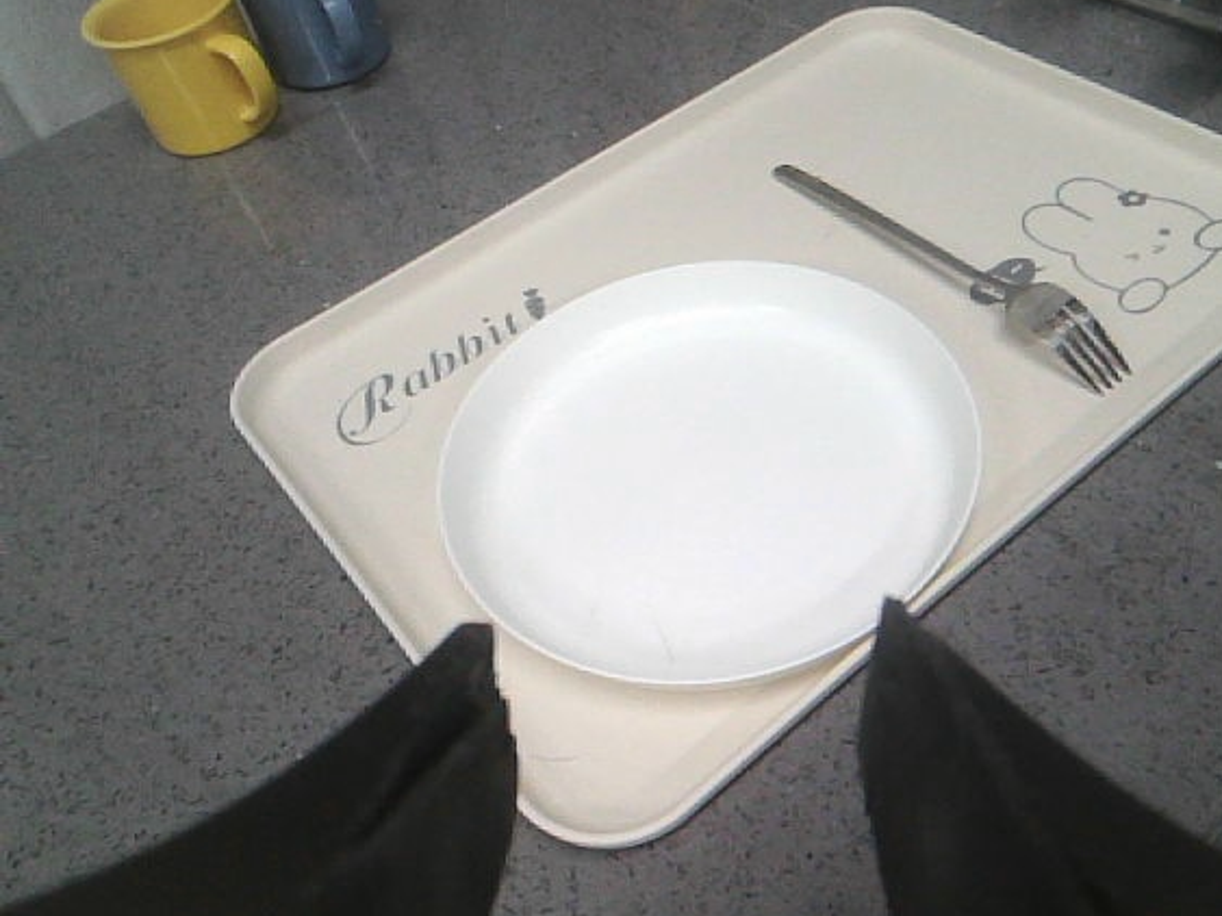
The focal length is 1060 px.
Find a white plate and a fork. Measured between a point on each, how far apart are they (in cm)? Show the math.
White plate: at (721, 454), depth ~ 37.8 cm
Fork: at (1049, 313), depth ~ 38.2 cm
Offset across the image ~ 12.8 cm
Depth offset = 38.2 - 37.8 = 0.4 cm
Straight-line distance = sqrt(offset across the image**2 + depth offset**2) = sqrt(12.8**2 + 0.4**2) = 12.8 cm
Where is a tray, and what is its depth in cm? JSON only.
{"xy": [1175, 226], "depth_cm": 42.5}
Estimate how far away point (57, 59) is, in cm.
58.2
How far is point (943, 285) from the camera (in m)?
0.422
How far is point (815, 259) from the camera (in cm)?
44.2
